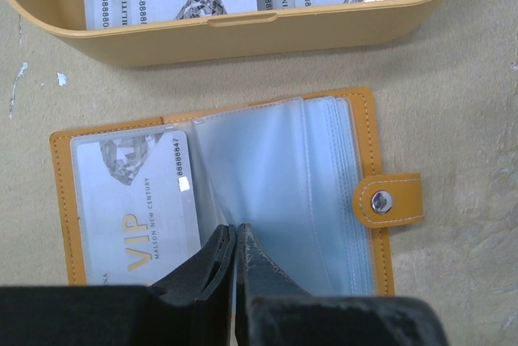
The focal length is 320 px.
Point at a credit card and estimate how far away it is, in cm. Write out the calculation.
Position in the image: (133, 177)
Edge pixels: (78, 214), (194, 200)
Span in pixels = sqrt((194 - 78)^2 + (214 - 200)^2) = 117 px
True span ≈ 5.8 cm
Depth = focal length * true span / span in pixels = 320 * 5.8 / 117 = 15.9 cm
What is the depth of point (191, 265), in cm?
9.3
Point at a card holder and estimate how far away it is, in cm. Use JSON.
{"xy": [350, 100], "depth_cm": 15.1}
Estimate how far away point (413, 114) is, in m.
0.15
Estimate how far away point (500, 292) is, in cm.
14.9
